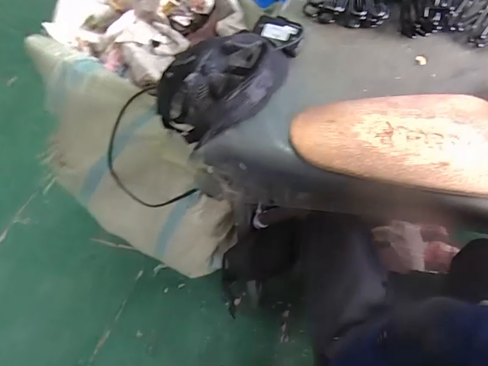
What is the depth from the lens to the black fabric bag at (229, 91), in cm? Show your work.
Edge pixels: (158, 114), (302, 28)
True size across the line of sight ≈ 27.2 cm
Apparent size = √((302 - 158)² + (114 - 28)²) = 168 px
Focal length ≈ 360 px
Distance = focal length · true size / apparent size = 360 · 27.2 / 168 = 58.3 cm
